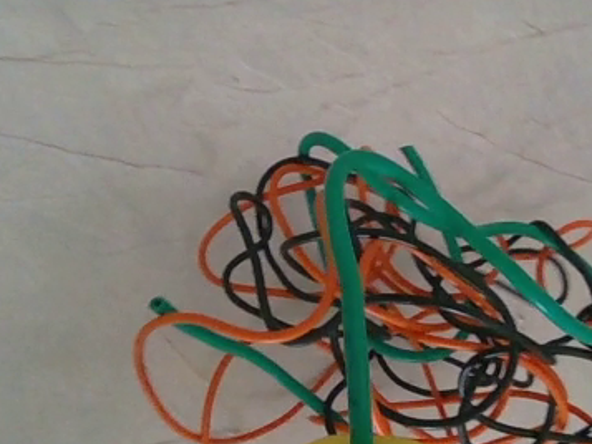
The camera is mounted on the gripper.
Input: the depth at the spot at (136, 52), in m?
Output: approximately 0.165 meters
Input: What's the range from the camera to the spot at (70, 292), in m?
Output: approximately 0.160 meters
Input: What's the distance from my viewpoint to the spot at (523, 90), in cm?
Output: approximately 19.5 centimeters
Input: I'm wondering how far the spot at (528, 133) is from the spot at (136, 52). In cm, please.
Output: approximately 11.5 centimeters
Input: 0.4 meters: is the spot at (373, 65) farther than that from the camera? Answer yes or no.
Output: no
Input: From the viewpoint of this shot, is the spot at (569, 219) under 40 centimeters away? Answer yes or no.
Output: yes
